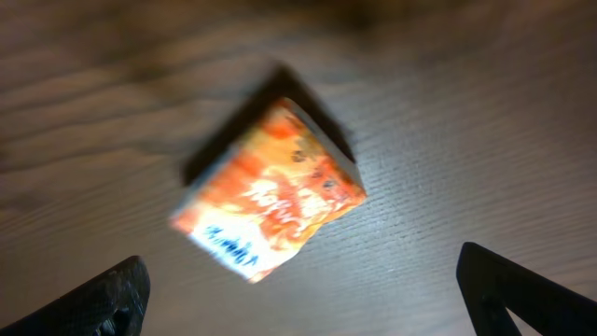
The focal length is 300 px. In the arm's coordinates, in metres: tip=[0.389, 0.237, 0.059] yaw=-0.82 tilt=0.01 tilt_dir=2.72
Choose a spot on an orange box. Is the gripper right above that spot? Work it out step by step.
Orange box: pixel (271, 191)
Going straight down, the gripper lands at: (296, 214)
Error right in the image: about -0.011 m
Error up in the image: about 0.012 m
Image right, in the arm's axes = (cos(yaw), sin(yaw)) = (cos(-0.82), sin(-0.82)) = (0.682, -0.731)
Image up, in the arm's axes = (-sin(yaw), cos(yaw)) = (0.731, 0.682)
Move = error right * image right + error up * image up = -0.011 * (0.682, -0.731) + 0.012 * (0.731, 0.682) = (0.001, 0.016) m
Target = tip + move = (0.389, 0.237) + (0.001, 0.016) = (0.390, 0.253) m
Distance to move = sqrt(0.001^2 + 0.016^2) = 0.016 m
Lined up (within 0.02 m)? 0.016 < 0.02, so yes
